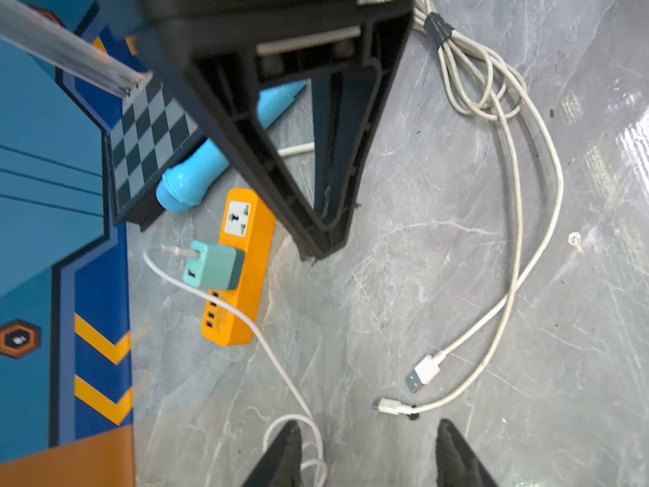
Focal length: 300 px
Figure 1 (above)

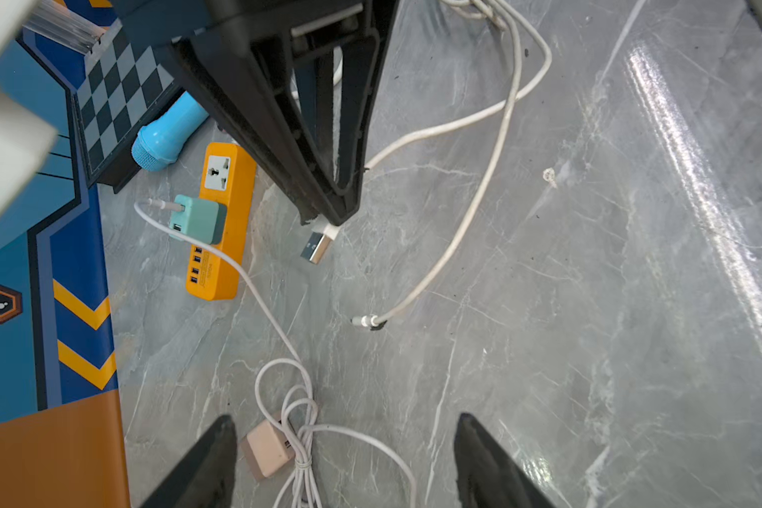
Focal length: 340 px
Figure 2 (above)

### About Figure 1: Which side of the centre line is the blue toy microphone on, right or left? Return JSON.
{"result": "left"}

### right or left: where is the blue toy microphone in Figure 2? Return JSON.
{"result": "left"}

